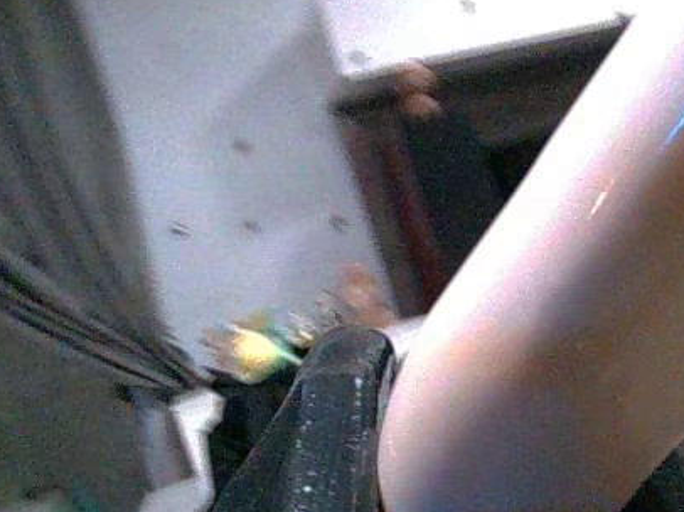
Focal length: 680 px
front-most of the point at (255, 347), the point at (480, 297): the point at (480, 297)
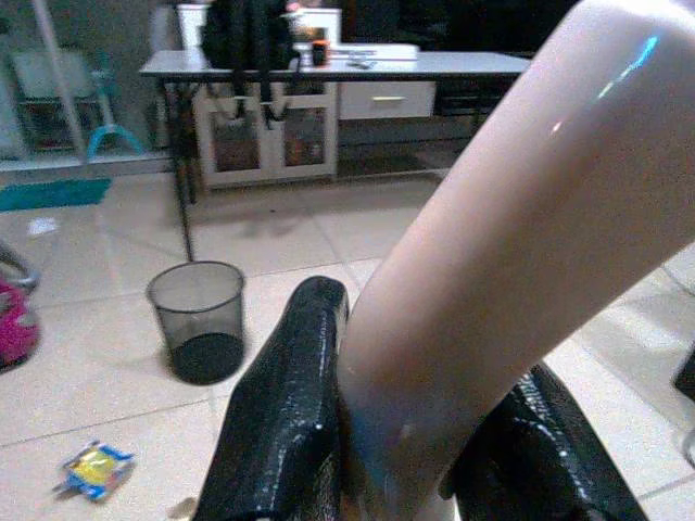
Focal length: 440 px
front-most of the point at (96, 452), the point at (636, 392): the point at (96, 452)
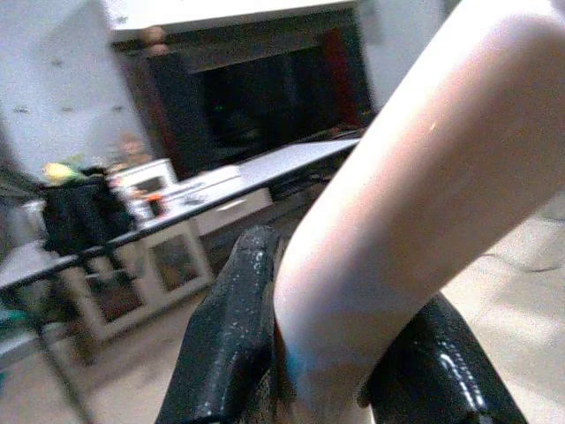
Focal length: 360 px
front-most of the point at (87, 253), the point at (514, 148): the point at (514, 148)
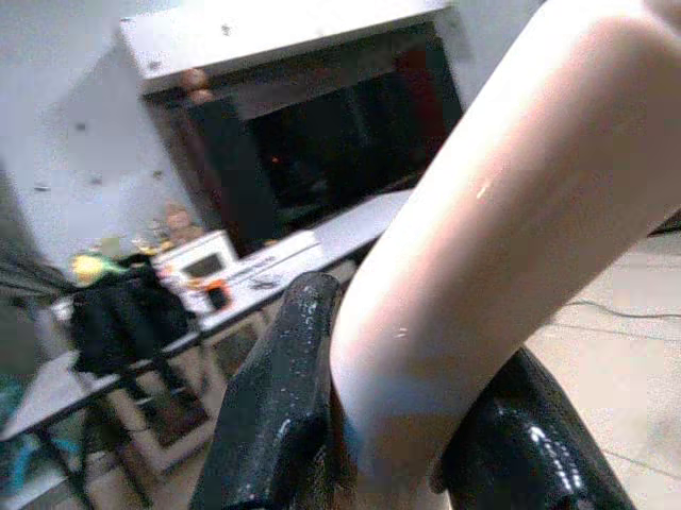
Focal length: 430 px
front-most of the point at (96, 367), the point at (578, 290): the point at (578, 290)
